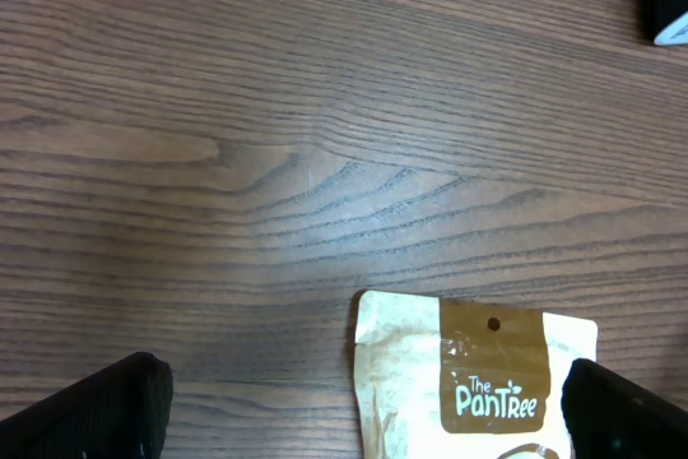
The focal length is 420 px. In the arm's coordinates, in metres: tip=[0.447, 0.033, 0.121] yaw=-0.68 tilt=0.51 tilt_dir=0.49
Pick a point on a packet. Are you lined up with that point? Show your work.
Packet: pixel (461, 364)
Going straight down, the gripper lands at: (310, 295)
Offset right in the image: about 0.076 m
Offset up in the image: about -0.034 m
Image right, in the arm's axes = (cos(yaw), sin(yaw)) = (cos(-0.68), sin(-0.68)) = (0.778, -0.629)
Image up, in the arm's axes = (-sin(yaw), cos(yaw)) = (0.629, 0.778)
Move = offset right * image right + offset up * image up = 0.076 * (0.778, -0.629) + (-0.034) * (0.629, 0.778) = (0.038, -0.074) m
New position = tip + move = (0.447, 0.033) + (0.038, -0.074) = (0.485, -0.041) m
Length of the move = sqrt(0.038^2 + (-0.074)^2) = 0.083 m
Lined up (within 0.02 m)? 0.083 >= 0.02, so no
